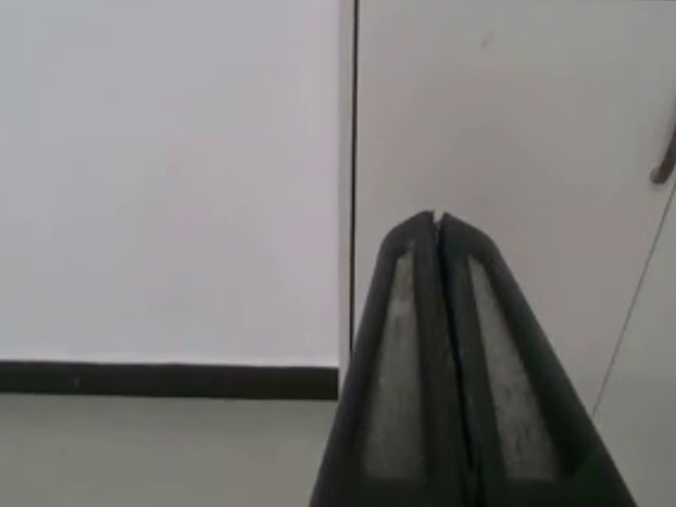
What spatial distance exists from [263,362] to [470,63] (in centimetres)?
71.1

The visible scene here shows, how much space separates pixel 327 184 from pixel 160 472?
0.480 m

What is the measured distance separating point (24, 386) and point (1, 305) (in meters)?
0.157

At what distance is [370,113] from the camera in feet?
1.712

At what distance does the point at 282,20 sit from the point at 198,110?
5.59 inches

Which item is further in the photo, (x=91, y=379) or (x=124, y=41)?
(x=91, y=379)

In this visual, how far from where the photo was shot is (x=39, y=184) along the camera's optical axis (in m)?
0.927

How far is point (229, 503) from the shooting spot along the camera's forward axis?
3.436 ft

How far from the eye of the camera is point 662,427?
0.774 meters

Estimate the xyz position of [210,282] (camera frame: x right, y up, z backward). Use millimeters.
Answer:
(-166, -38, -1025)

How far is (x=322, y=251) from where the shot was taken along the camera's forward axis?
0.982 meters

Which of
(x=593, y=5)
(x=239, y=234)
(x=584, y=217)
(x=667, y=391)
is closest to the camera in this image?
(x=593, y=5)

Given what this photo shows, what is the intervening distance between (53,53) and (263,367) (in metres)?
0.514

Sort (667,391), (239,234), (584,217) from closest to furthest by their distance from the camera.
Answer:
(584,217) < (667,391) < (239,234)

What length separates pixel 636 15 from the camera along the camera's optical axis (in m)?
0.484

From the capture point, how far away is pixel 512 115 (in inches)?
20.83

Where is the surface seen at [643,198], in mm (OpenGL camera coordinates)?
(232, 42, -581)

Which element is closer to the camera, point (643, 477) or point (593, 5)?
point (593, 5)

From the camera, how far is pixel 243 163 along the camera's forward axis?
0.901 meters

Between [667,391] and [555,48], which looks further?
[667,391]

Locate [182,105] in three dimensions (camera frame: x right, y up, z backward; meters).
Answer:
(-0.169, 0.160, -0.854)

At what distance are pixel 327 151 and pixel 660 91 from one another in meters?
0.433

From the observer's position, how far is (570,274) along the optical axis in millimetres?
632
